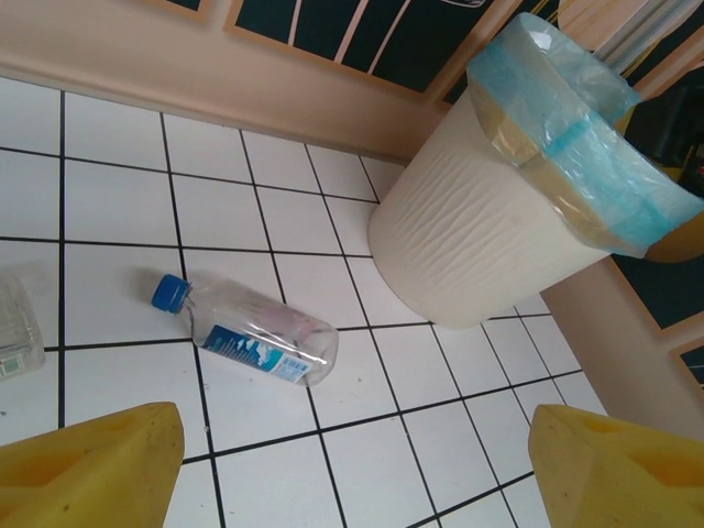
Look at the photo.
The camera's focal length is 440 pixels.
Query: From the viewpoint of this shot, is pixel (x=462, y=345) under 40 inches away? Return a boolean.
Result: true
Query: For this image, is the camera closer to pixel (x=81, y=375) or not, when compared with pixel (x=646, y=382)? Return a boolean.
Result: true
Query: Which of pixel (x=449, y=418) or pixel (x=134, y=403) is the shorter distance from the camera? Answer in a sentence.
Result: Of pixel (x=449, y=418) and pixel (x=134, y=403), nearest the camera position is pixel (x=134, y=403).
Query: Which is further off, pixel (x=397, y=323) or pixel (x=580, y=329)? Answer in a sentence.
Result: Comparing pixel (x=397, y=323) with pixel (x=580, y=329), the object at greater depth is pixel (x=580, y=329).
